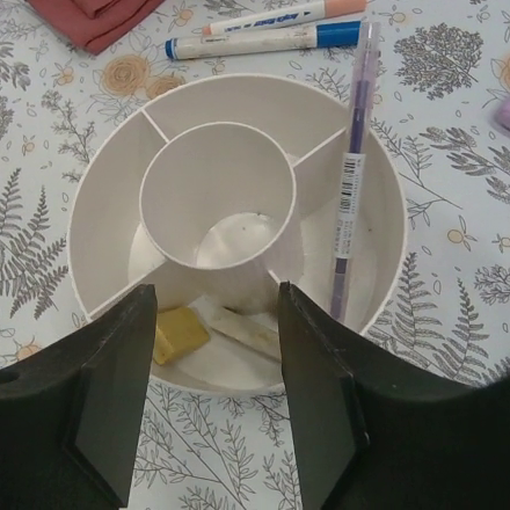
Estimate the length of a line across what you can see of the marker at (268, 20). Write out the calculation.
Physical size ~ 12.2 cm
Endpoints: (203, 33), (367, 1)
Size in the image = sqrt((367 - 203)**2 + (33 - 1)**2) = 167 px
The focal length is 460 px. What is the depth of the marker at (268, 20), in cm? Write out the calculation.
Distance from the camera = focal length * physical size / size in the image = 460 * 12.2 / 167 = 33.6 cm
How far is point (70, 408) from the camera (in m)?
0.07
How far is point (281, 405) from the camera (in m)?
0.26
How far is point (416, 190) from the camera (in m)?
0.28
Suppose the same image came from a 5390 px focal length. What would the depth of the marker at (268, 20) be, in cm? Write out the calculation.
Distance from the camera = focal length * physical size / size in the image = 5390 * 12.2 / 167 = 393.8 cm
